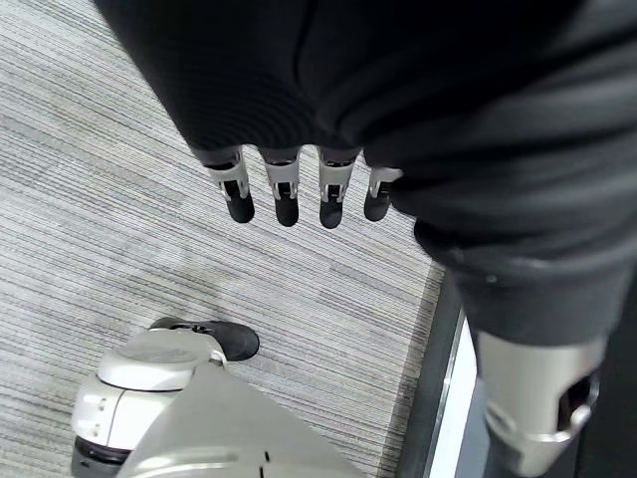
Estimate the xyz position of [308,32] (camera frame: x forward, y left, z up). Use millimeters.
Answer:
(42, 2, 30)

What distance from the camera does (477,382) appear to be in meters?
0.556

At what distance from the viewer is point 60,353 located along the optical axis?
1.607ft

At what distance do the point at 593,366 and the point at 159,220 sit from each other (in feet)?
2.065

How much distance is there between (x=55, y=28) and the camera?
56.3cm

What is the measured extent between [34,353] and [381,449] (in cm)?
63.8

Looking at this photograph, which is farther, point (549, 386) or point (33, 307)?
point (33, 307)

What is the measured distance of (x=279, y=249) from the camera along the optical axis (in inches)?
24.83

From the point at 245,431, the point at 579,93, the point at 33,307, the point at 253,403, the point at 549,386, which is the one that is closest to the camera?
the point at 579,93

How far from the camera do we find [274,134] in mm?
72

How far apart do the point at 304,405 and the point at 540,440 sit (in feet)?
1.876

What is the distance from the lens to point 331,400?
620 mm

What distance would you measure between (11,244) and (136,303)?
206mm

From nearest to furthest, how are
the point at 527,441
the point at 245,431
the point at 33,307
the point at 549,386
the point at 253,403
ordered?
the point at 549,386 < the point at 527,441 < the point at 245,431 < the point at 253,403 < the point at 33,307

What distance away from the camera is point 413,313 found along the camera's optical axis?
27.59 inches

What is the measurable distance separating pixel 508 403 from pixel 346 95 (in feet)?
0.256

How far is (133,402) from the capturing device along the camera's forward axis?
21.8 cm

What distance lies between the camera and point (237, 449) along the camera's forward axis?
0.122m

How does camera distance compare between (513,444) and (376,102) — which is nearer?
(376,102)

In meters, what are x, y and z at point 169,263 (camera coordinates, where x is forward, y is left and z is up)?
(0.567, 0.281, -0.012)

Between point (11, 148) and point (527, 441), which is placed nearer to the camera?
point (527, 441)

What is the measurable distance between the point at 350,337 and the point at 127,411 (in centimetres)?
48.0

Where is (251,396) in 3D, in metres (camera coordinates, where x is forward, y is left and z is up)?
(0.177, 0.041, -0.080)
